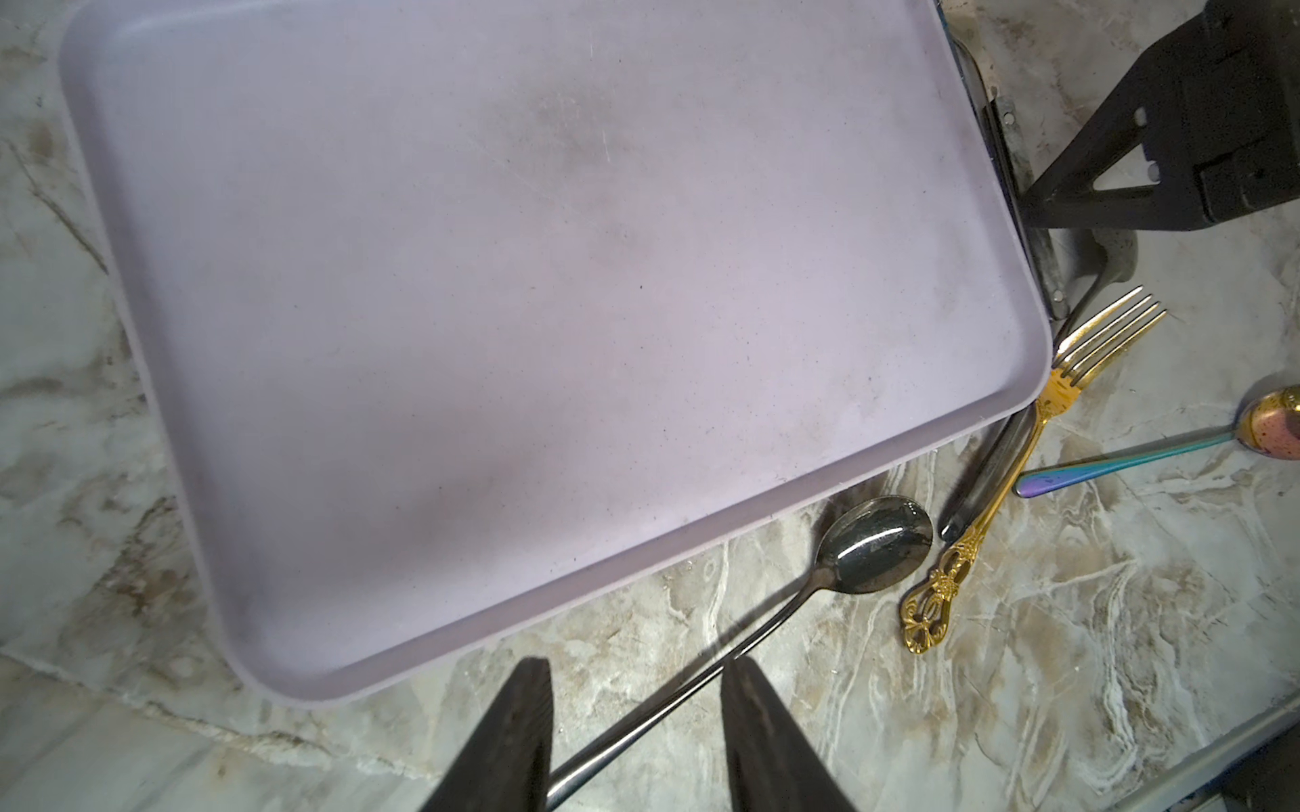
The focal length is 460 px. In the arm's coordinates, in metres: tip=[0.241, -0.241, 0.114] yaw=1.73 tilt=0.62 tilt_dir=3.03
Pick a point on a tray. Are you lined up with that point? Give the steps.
Tray: pixel (562, 277)
Spot straight below the gripper: (601, 574)
Offset right in the picture ≈ -0.018 m
Offset up in the picture ≈ 0.117 m
Picture right, in the arm's axes = (cos(yaw), sin(yaw)) = (cos(1.73), sin(1.73)) = (-0.159, 0.987)
Picture up, in the arm's axes = (-sin(yaw), cos(yaw)) = (-0.987, -0.159)
Move = offset right × picture right + offset up × picture up = -0.018 × (-0.159, 0.987) + 0.117 × (-0.987, -0.159) = (-0.113, -0.036) m
Target = tip + move = (0.241, -0.241) + (-0.113, -0.036) = (0.128, -0.277) m
Distance to move = √((-0.113)² + (-0.036)²) = 0.119 m
Lined up (within 0.02 m)? 0.119 ≥ 0.02, so no
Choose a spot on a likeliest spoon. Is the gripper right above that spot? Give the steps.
Likeliest spoon: pixel (873, 548)
Spot straight below the gripper: (601, 574)
Offset right in the picture ≈ 0.117 m
Offset up in the picture ≈ 0.009 m
Picture right, in the arm's axes = (cos(yaw), sin(yaw)) = (cos(1.73), sin(1.73)) = (-0.159, 0.987)
Picture up, in the arm's axes = (-sin(yaw), cos(yaw)) = (-0.987, -0.159)
Move = offset right × picture right + offset up × picture up = 0.117 × (-0.159, 0.987) + 0.009 × (-0.987, -0.159) = (-0.027, 0.114) m
Target = tip + move = (0.241, -0.241) + (-0.027, 0.114) = (0.214, -0.127) m
Distance to move = √((-0.027)² + 0.114²) = 0.117 m
Lined up (within 0.02 m)? 0.117 ≥ 0.02, so no
